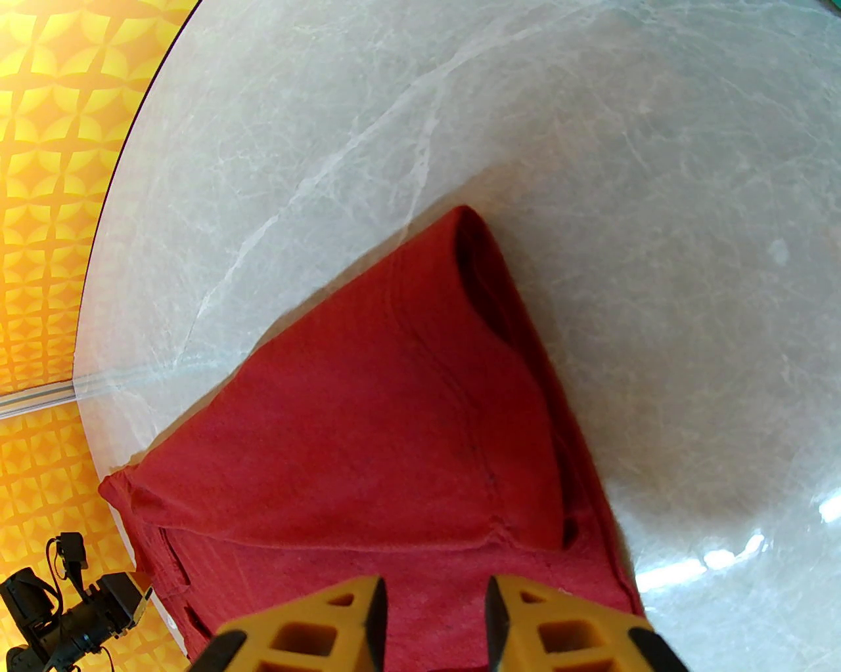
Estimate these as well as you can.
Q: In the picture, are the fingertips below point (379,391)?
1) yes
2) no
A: 1
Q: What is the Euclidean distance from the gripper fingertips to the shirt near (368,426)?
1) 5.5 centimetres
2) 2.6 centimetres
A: 1
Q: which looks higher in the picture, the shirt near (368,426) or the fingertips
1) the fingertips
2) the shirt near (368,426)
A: 2
